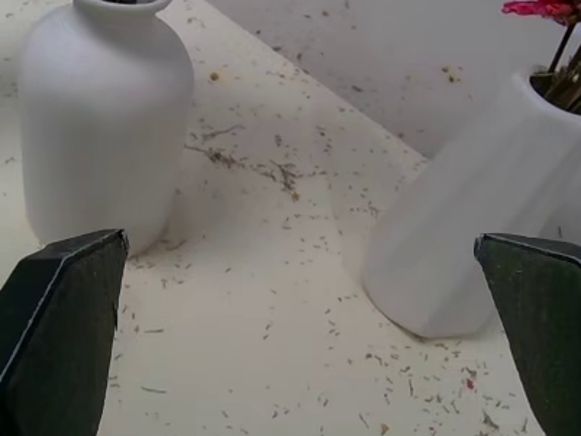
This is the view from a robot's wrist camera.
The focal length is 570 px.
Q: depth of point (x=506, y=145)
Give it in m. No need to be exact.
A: 0.26
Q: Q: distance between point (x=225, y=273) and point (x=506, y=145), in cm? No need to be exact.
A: 16
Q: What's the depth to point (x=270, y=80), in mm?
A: 455
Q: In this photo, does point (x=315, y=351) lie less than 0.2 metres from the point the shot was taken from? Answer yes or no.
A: no
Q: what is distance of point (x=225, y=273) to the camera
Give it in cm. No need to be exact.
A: 32
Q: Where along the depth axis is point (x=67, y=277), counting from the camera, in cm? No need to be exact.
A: 7
